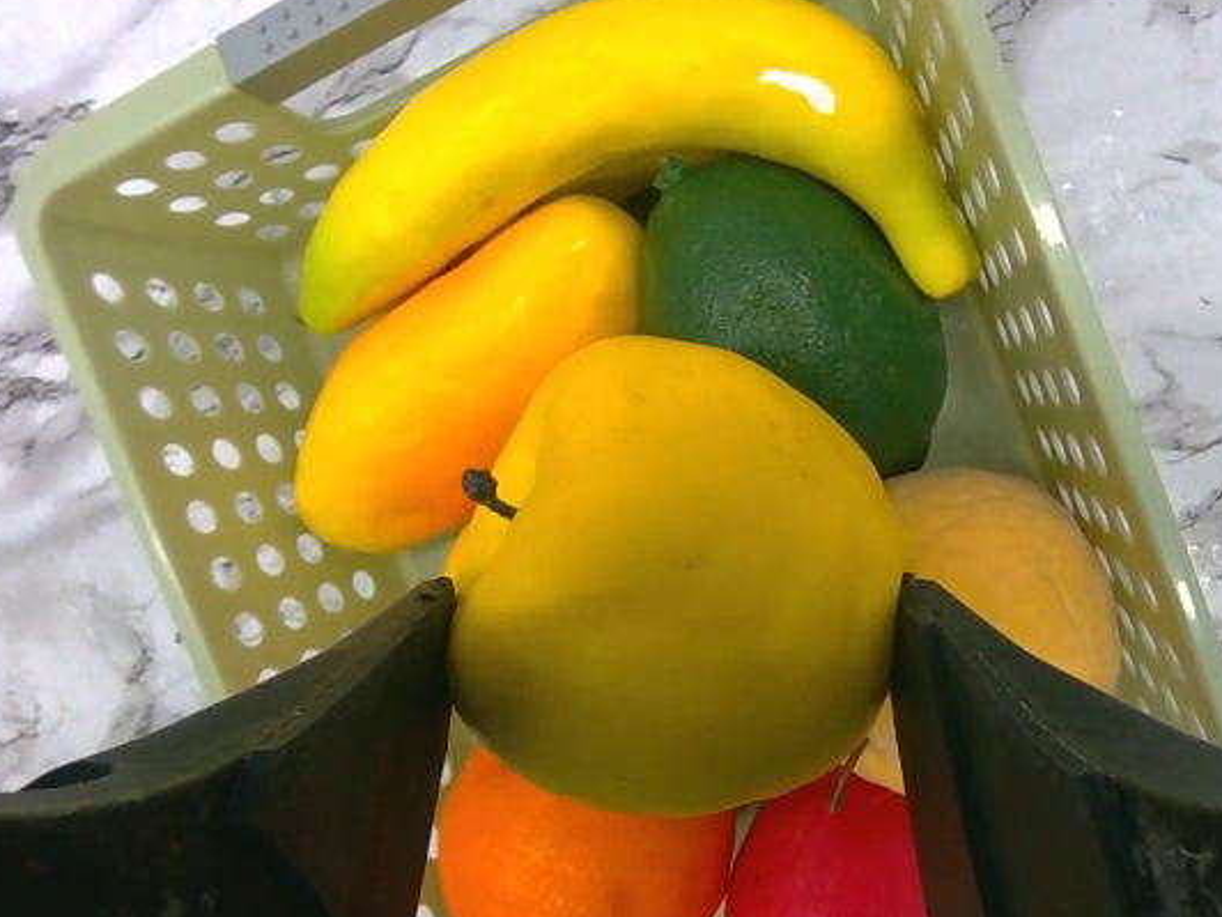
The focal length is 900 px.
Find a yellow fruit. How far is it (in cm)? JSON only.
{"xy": [685, 65], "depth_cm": 18.3}
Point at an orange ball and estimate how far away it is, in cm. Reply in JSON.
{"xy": [577, 899], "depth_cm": 20.2}
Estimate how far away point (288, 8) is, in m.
0.185
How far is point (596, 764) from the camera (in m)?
0.121
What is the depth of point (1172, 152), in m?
0.234
